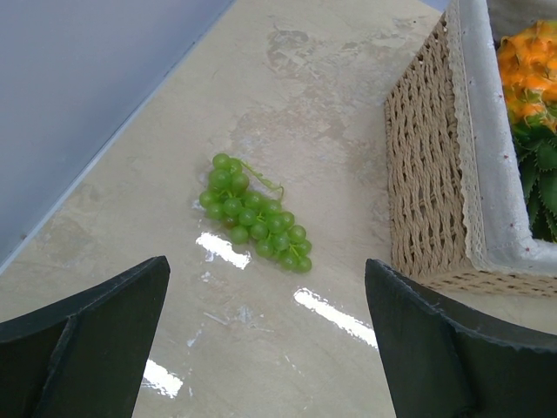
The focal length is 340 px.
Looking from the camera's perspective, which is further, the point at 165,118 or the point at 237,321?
the point at 165,118

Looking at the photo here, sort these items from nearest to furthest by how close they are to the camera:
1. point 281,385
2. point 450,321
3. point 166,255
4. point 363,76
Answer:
1. point 450,321
2. point 281,385
3. point 166,255
4. point 363,76

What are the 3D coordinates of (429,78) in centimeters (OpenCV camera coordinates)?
(14.5, -13.3, 33.6)

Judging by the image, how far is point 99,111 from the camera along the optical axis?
389mm

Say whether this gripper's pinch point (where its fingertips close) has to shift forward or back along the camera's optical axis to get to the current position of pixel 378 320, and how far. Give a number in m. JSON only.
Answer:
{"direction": "back", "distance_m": 0.020}

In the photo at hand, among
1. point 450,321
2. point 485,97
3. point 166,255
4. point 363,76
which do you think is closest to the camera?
point 450,321

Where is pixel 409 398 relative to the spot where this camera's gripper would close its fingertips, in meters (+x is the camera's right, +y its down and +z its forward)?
(0.045, 0.030, -0.050)

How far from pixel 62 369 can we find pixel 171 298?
0.278m

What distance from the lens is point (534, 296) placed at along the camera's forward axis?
1.250ft

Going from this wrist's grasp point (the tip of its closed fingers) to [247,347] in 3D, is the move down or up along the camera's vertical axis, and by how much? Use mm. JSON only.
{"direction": "down", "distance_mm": 111}

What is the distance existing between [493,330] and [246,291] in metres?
0.297

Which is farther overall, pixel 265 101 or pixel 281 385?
pixel 265 101

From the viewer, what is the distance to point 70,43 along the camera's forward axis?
1.030 ft

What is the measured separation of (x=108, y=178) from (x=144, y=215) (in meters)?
0.061

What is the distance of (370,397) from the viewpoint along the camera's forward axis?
0.336m

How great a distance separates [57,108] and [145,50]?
129mm

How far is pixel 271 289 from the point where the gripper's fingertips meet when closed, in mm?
217

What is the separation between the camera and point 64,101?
34.0 cm

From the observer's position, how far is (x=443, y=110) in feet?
0.998

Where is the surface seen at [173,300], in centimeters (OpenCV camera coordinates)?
(-11.2, 8.9, 34.2)

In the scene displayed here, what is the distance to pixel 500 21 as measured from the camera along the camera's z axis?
1.022ft

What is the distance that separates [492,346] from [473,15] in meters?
0.299

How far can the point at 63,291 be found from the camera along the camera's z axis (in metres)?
0.333

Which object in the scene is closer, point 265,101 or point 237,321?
point 237,321

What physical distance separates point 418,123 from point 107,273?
35.3 centimetres

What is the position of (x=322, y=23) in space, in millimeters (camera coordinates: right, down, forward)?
(54, -267, 477)

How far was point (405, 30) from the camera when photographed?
490 mm
